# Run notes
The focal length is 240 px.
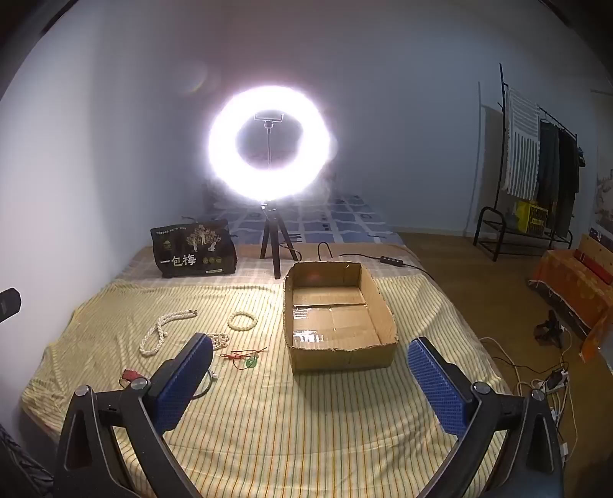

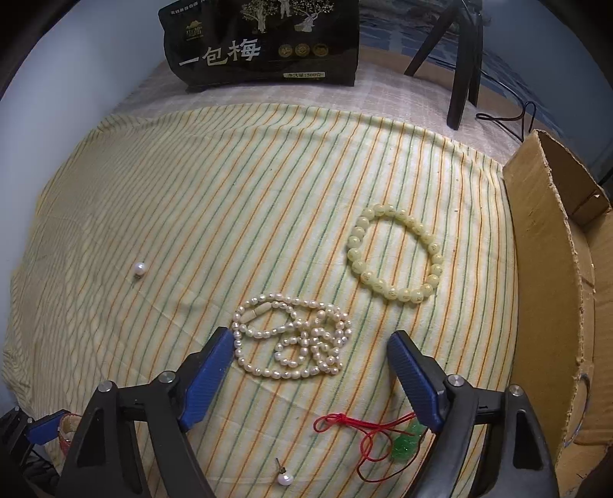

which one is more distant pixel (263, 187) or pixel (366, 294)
pixel (263, 187)
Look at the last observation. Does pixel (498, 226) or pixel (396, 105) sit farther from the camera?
pixel (396, 105)
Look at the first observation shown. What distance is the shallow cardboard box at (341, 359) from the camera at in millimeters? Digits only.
317
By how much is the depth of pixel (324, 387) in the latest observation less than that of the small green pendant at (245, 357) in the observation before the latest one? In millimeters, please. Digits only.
261
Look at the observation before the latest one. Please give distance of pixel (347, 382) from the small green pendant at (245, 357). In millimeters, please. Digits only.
171
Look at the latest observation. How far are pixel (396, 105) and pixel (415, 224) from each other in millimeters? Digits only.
150
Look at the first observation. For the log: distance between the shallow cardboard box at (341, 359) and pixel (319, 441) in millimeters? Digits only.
124
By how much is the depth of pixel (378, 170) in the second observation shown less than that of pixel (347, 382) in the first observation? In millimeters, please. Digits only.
173
